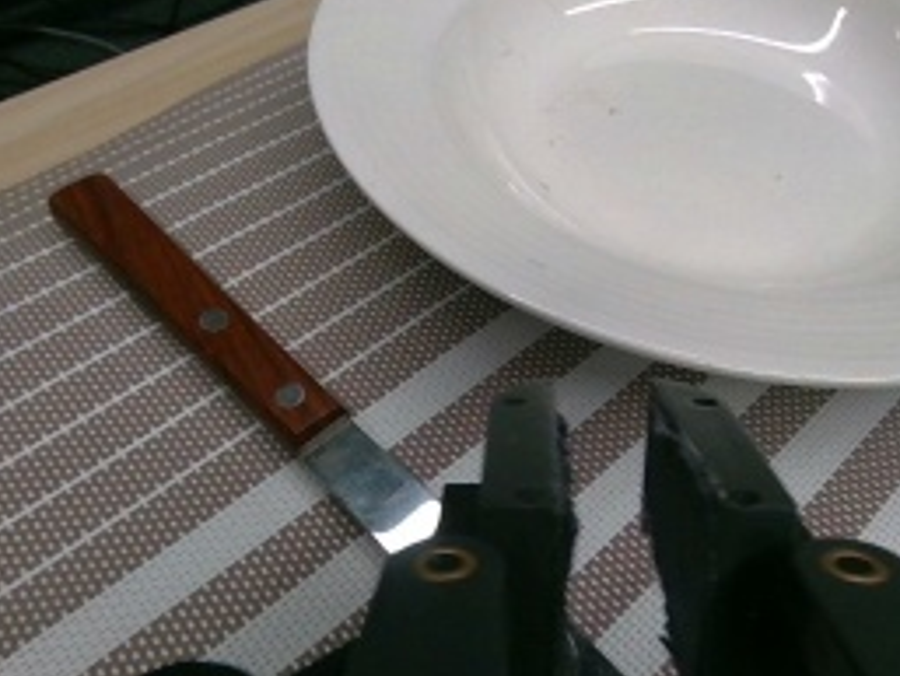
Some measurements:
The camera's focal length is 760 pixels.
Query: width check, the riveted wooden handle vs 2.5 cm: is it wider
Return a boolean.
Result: false
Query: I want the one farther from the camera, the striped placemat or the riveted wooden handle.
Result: That's the riveted wooden handle.
